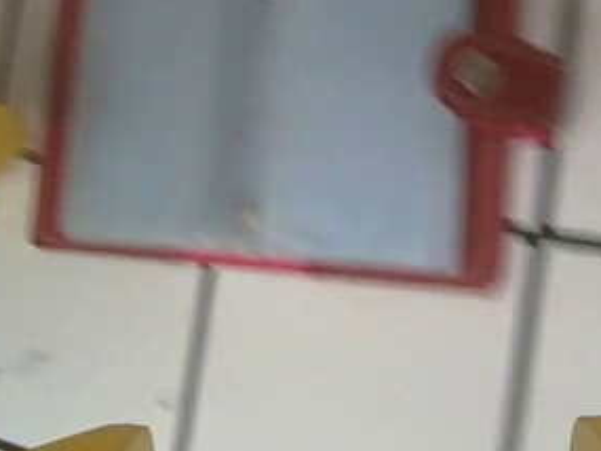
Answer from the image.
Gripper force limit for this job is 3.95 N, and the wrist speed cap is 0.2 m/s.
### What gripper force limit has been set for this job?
3.95 N

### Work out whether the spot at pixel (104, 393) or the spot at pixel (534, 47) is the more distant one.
The spot at pixel (104, 393).

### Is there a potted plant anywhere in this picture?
No, there is no potted plant in view.

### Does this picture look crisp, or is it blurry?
It is blurry, with soft and smeared edges.

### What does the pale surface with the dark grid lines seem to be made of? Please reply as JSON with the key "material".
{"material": "tile"}

